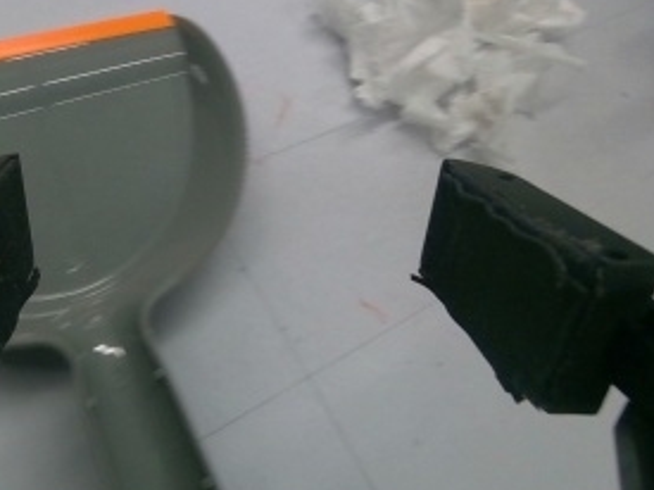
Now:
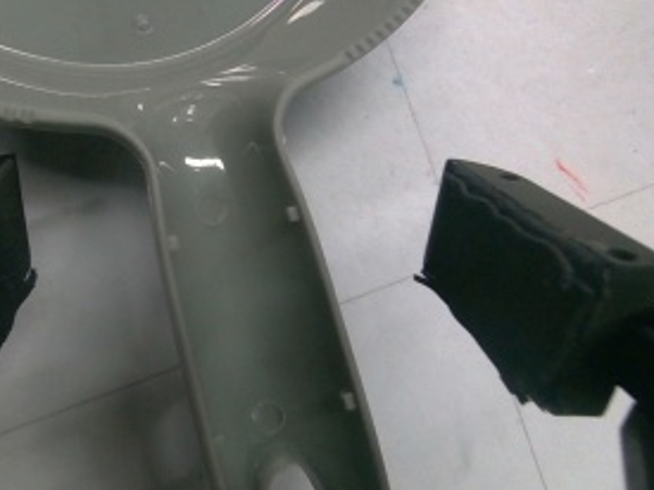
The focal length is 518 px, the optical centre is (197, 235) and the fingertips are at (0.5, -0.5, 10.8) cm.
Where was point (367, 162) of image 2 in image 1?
[230, 325]
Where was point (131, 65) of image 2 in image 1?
[59, 294]
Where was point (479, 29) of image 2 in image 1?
[290, 225]
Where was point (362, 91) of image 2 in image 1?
[220, 280]
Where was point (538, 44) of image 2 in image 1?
[332, 227]
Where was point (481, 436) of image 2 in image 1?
out of view
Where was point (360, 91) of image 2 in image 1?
[218, 280]
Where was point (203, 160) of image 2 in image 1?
[108, 348]
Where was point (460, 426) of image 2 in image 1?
out of view
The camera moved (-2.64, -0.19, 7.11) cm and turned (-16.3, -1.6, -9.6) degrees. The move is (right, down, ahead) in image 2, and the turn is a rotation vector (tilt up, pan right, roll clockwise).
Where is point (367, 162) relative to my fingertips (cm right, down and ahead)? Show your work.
In image 1: (230, 325)
Lens distortion: small
Without the rotation = (230, 325) rotated by (16.3, 1.6, 9.6) degrees = (241, 183)
Disparity in x = 241 - 367 = -126 px
Pixels from centre = 241 - 197 = 44 px
Depth = (focal length × move right - pixels from centre × move ahead) / disparity = (518 × (-2.64) - 44 × 7.11) / (-126) = (-1367.52 - 312.84) / (-126) = -1680.36 / (-126) = 13.3 cm
Right of the camera = (x - centre x) × depth / focal length = (367 - 197) × 13.3 / 518 = 4.4 cm
Down from the camera = (y - centre y) × depth / focal length = (162 - 235) × 13.3 / 518 = -1.9 cm
From the fingertips = (right, down, depth) - fingertips = (4.4, -1.9, 13.3) - (0.5, -0.5, 10.8) = (3.9, -1.4, 2.5) cm
Between the fingers? no
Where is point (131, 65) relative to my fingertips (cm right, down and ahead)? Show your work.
In image 1: (59, 294)
Lens distortion: small
Without the rotation = (59, 294) rotated by (16.3, 1.6, 9.6) degrees = (77, 123)
Disparity in y = 123 - 65 = 58 px
Pixels from centre = 123 - 235 = -112 px
Depth = (focal length × move down - pixels from centre × move ahead) / disparity = (518 × (-0.19) - (-112) × 7.11) / 58 = (-98.42 - (-796.32)) / 58 = 697.9 / 58 = 12.0 cm
Right of the camera = (x - centre x) × depth / focal length = (131 - 197) × 12.0 / 518 = -1.5 cm
Down from the camera = (y - centre y) × depth / focal length = (65 - 235) × 12.0 / 518 = -3.9 cm
From the fingertips = (right, down, depth) - fingertips = (-1.5, -3.9, 12.0) - (0.5, -0.5, 10.8) = (-2.0, -3.4, 1.2) cm
Between the fingers? no
